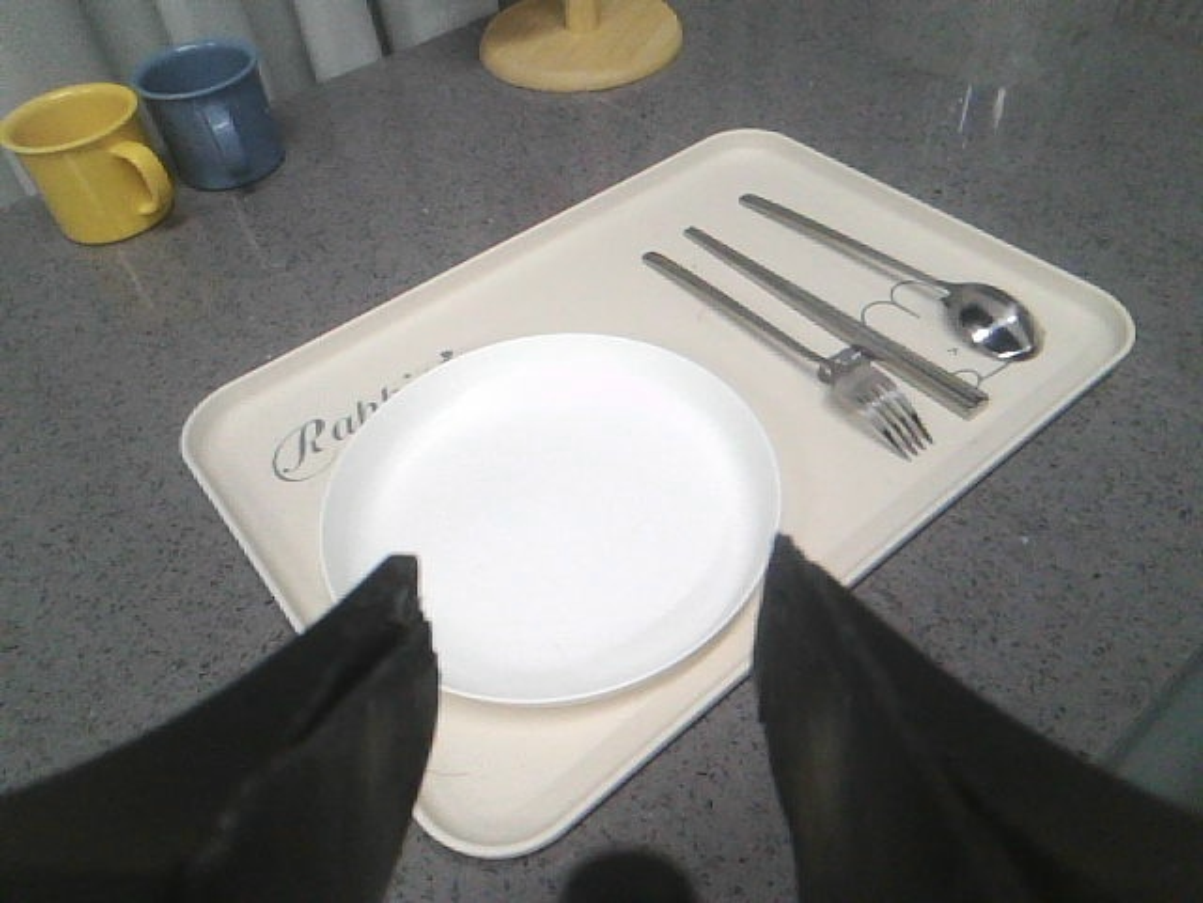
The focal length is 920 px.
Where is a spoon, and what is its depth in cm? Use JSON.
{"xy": [997, 324], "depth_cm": 42.9}
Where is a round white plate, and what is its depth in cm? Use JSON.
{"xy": [578, 488], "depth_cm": 38.7}
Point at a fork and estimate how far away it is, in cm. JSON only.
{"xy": [861, 390], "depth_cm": 39.8}
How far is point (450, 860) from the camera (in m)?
0.293
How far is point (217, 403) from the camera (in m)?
0.432
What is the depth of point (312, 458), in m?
0.414
